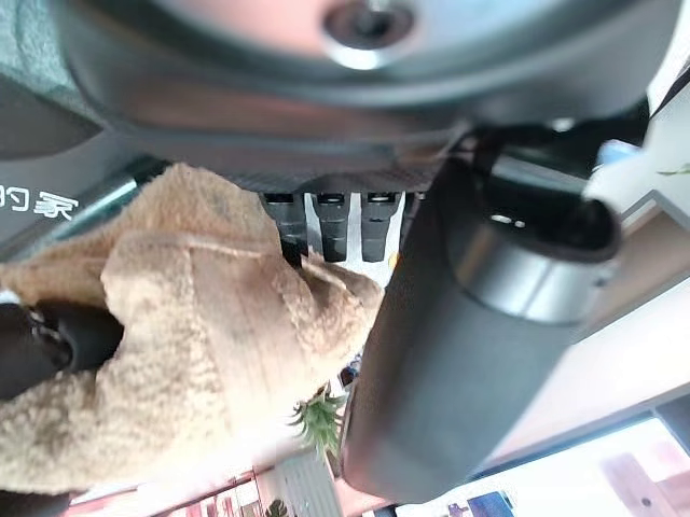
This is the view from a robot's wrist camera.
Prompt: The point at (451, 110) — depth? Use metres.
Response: Approx. 0.053 m

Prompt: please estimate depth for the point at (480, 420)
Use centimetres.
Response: Approx. 6.4 cm

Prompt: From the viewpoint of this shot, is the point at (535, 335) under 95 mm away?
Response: Yes

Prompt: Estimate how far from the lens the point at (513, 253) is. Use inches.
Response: Approx. 1.9 in

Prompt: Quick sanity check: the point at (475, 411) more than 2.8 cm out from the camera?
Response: Yes

